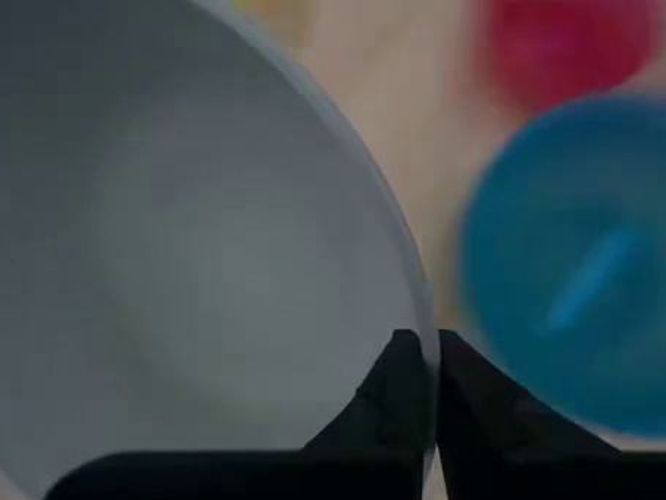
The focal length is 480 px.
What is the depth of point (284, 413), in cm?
14.6
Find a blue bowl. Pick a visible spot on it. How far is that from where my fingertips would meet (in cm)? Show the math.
Where the fingertips would meet: pixel (434, 352), depth ≈ 11.0 cm
Blue bowl: pixel (637, 269), depth ≈ 26.1 cm
Forward = object depth - fingertip depth = 26.1 - 11.0 = 15.1 cm
Right of the fingertips ≈ 12.6 cm
Down from the fingertips ≈ -1.9 cm
Straight-line distance = √(forward² + right² + down²) = √(15.1² + 12.6² + (-1.9)²) = 19.8 cm
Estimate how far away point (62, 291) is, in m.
0.144
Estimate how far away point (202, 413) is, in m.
0.149
